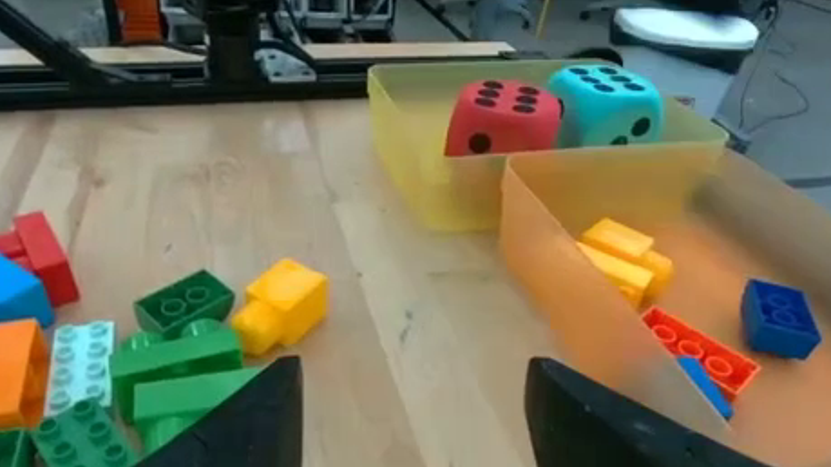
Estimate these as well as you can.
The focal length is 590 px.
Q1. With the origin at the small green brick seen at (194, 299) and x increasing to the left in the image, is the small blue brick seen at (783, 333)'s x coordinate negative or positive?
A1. negative

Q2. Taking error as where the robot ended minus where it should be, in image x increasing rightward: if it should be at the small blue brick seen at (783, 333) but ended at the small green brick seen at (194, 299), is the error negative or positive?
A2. negative

